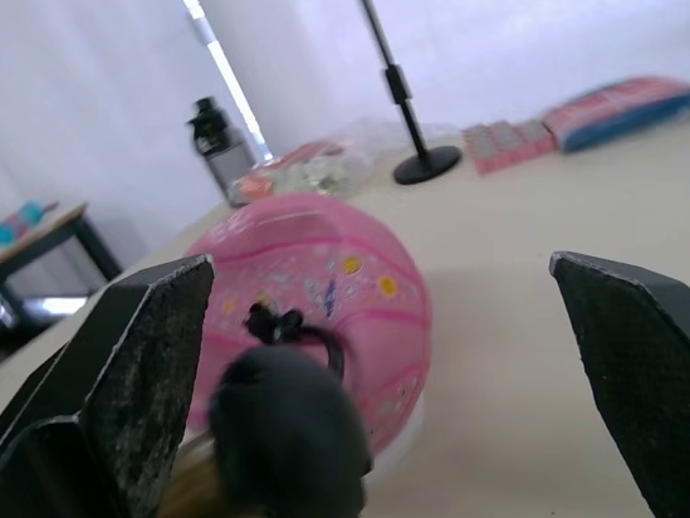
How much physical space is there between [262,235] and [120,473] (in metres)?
0.246

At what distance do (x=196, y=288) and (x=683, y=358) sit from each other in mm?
77

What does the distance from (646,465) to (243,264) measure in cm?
26.2

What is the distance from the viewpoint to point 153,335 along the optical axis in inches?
2.86

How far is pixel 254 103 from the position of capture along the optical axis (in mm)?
1014

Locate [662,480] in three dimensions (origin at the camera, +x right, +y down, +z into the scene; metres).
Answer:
(0.046, 0.032, 0.073)

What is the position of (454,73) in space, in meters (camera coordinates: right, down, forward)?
(0.163, -0.277, 0.734)

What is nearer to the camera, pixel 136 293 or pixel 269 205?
pixel 136 293

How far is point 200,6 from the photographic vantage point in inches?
38.10

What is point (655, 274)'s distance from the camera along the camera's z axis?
0.265 ft

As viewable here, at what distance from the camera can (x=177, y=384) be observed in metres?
0.081

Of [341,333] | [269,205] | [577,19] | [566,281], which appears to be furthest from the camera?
[577,19]

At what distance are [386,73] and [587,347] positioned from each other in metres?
0.601

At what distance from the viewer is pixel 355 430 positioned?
0.091 metres

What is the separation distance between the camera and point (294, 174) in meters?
0.753

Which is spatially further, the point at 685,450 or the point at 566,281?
the point at 566,281

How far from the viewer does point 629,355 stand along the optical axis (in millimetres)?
79

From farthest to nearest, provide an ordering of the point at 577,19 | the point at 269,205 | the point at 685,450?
the point at 577,19 → the point at 269,205 → the point at 685,450

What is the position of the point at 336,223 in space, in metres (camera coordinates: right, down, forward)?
(-0.005, -0.020, 0.279)

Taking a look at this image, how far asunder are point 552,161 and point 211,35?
76.0 centimetres

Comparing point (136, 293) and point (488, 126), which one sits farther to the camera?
point (488, 126)

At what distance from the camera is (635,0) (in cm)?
56.7

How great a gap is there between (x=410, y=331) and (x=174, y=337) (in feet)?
0.628
